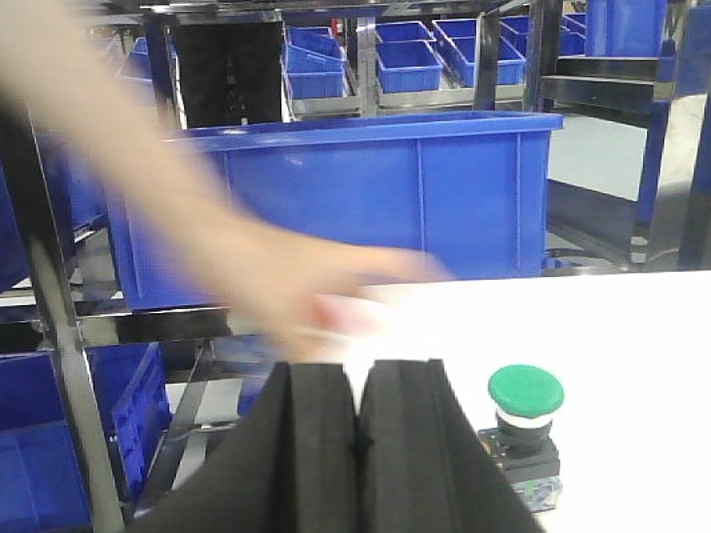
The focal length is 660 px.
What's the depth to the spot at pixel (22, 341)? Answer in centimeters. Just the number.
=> 68.7
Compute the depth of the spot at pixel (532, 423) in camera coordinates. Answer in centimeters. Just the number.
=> 32.3
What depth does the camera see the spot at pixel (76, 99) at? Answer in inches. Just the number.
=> 12.7
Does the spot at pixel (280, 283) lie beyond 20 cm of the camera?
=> yes
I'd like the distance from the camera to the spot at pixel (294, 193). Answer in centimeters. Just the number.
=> 65.0
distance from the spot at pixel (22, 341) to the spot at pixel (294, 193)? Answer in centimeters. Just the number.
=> 32.0
